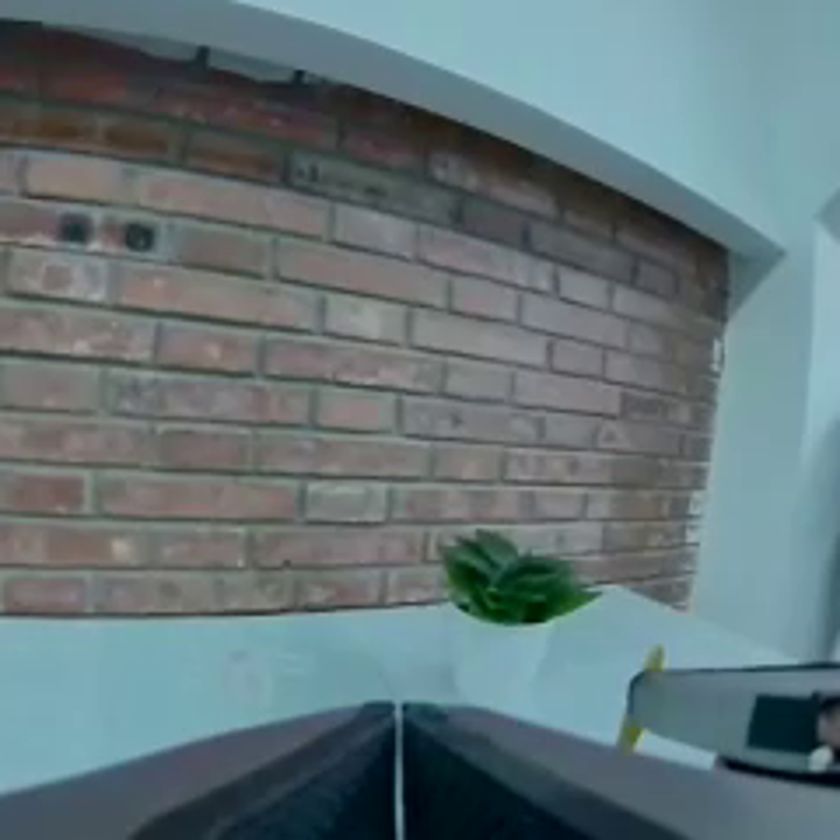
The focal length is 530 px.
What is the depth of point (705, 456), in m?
1.001
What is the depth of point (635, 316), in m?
0.869
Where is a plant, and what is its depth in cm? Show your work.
Position in the image: (495, 582)
Endpoints: (446, 559), (573, 610)
Span in the image = sqrt((573 - 446)^2 + (610 - 559)^2) = 137 px
Actual span ≈ 13.0 cm
Depth = focal length * actual span / span in the image = 530 * 13.0 / 137 = 50.3 cm
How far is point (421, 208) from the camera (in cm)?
67.5
